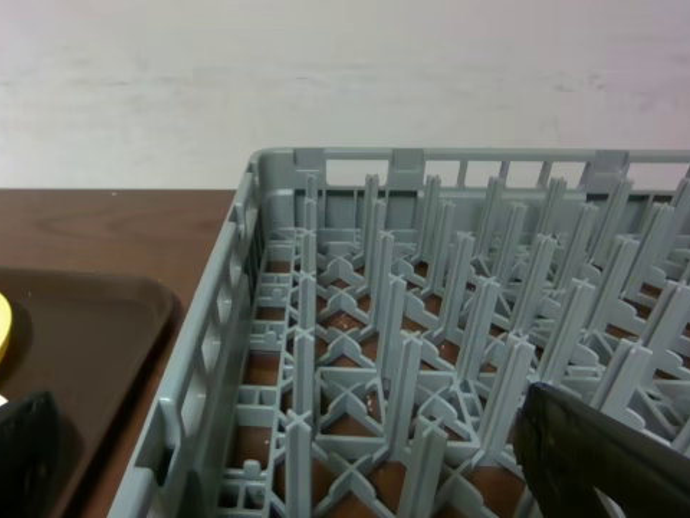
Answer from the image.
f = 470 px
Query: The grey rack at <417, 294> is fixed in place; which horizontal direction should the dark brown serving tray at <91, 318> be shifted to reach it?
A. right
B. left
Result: A
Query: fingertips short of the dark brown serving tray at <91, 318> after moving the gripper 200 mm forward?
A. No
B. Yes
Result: B
